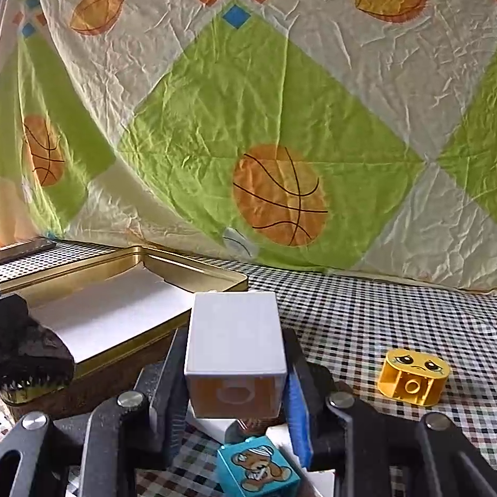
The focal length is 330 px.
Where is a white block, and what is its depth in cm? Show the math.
Pixel: (235, 339)
Endpoints: (186, 353), (285, 357)
Apparent span = √((285 - 186)² + (357 - 353)²) = 99 px
Physical span ≈ 3.1 cm
Depth = focal length · physical span / apparent span = 330 · 3.1 / 99 = 10.3 cm
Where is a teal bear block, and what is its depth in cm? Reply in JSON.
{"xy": [259, 476], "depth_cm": 13.6}
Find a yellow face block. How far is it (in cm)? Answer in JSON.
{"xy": [414, 376], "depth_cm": 22.3}
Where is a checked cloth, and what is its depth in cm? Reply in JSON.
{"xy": [493, 392], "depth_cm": 21.4}
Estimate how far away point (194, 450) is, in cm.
18.3
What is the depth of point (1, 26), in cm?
51.0
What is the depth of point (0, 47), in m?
0.53
